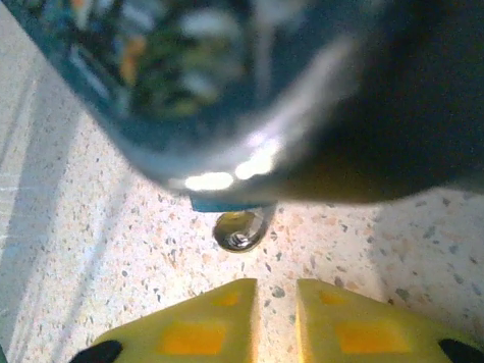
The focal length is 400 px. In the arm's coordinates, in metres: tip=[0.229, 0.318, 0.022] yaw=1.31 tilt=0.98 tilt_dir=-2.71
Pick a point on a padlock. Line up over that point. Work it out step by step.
Padlock: pixel (239, 230)
Going straight down, the gripper lands at: (313, 294)
Error right in the picture ≈ -0.025 m
Error up in the picture ≈ 0.017 m
Picture right, in the arm's axes = (cos(yaw), sin(yaw)) = (cos(1.31), sin(1.31)) = (0.258, 0.966)
Picture up, in the arm's axes = (-sin(yaw), cos(yaw)) = (-0.966, 0.258)
Move = error right * picture right + error up * picture up = -0.025 * (0.258, 0.966) + 0.017 * (-0.966, 0.258) = (-0.023, -0.020) m
Goal = tip + move = (0.229, 0.318) + (-0.023, -0.020) = (0.206, 0.298) m
Distance to move = sqrt((-0.023)^2 + (-0.020)^2) = 0.030 m
Lined up before moving (within 0.02 m)? 0.030 >= 0.02, so no
